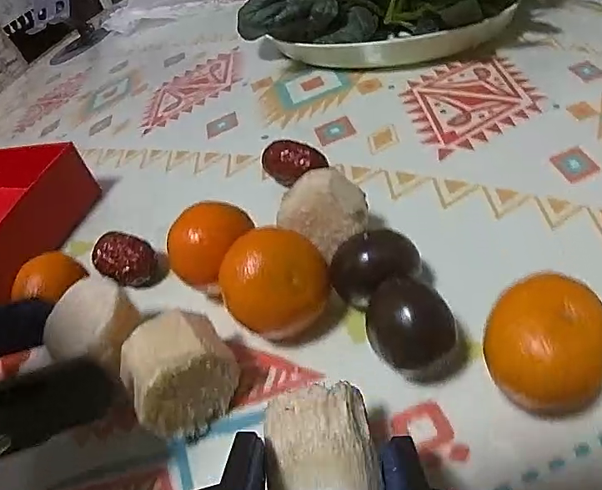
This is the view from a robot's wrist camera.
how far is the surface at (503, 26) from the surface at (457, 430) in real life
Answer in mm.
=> Approximately 240 mm.
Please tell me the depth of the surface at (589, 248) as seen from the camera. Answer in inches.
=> Approximately 6.3 in.
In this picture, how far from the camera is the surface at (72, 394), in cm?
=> Approximately 12.2 cm.
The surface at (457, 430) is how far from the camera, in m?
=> Approximately 0.130 m.
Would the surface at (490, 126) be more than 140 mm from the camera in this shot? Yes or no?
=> Yes.
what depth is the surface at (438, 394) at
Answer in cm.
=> Approximately 13.9 cm.
